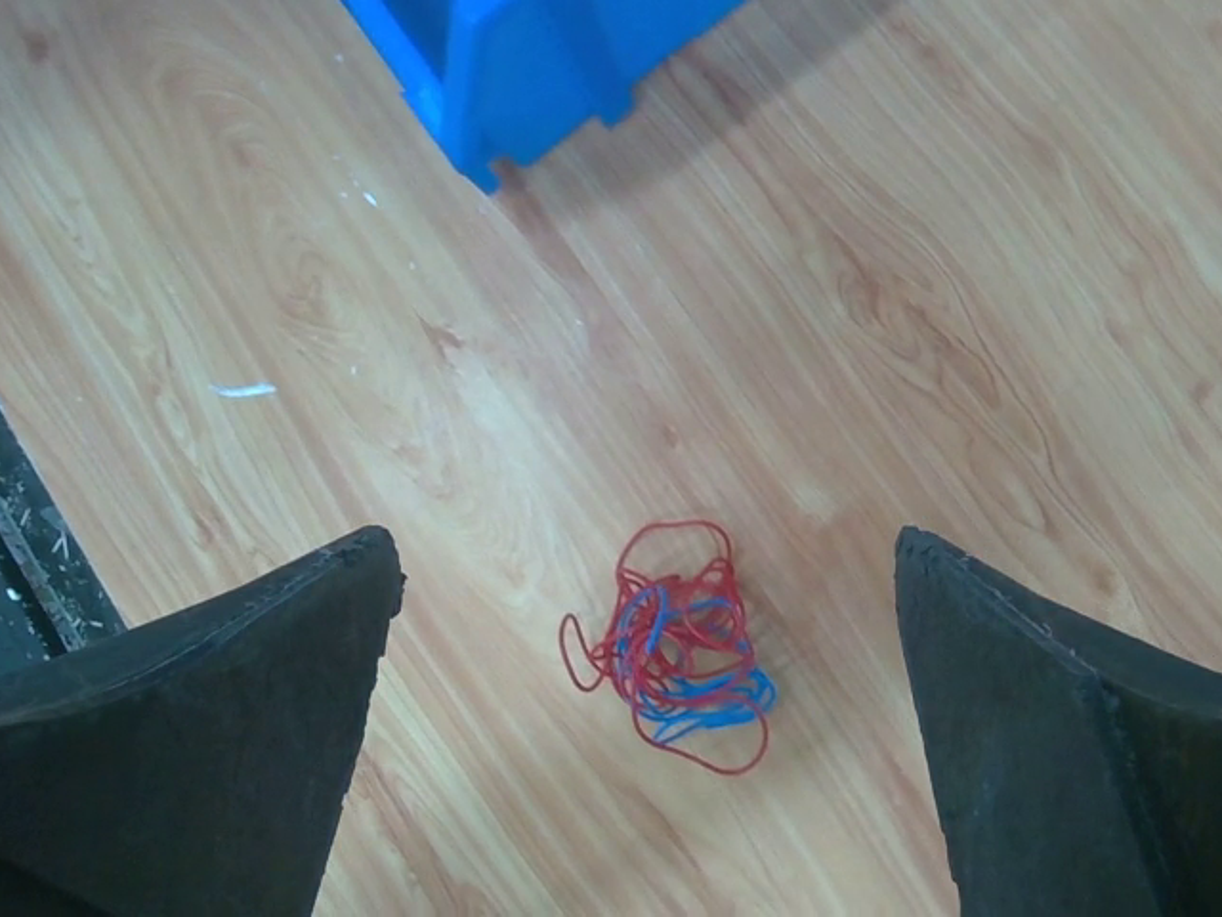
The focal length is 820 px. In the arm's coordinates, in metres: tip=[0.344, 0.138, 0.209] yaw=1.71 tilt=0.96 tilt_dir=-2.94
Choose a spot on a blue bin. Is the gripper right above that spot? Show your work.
Blue bin: pixel (512, 67)
Spot straight below the gripper: (705, 531)
Gap right in the picture ≈ -0.061 m
Gap up in the picture ≈ 0.164 m
Picture right, in the arm's axes = (cos(yaw), sin(yaw)) = (cos(1.71), sin(1.71)) = (-0.139, 0.990)
Picture up, in the arm's axes = (-sin(yaw), cos(yaw)) = (-0.990, -0.139)
Move = gap right · picture right + gap up · picture up = -0.061 · (-0.139, 0.990) + 0.164 · (-0.990, -0.139) = (-0.154, -0.083) m
New position = tip + move = (0.344, 0.138) + (-0.154, -0.083) = (0.190, 0.055) m
Length of the move = √((-0.154)² + (-0.083)²) = 0.175 m
Lined up (within 0.02 m)? 0.175 ≥ 0.02, so no
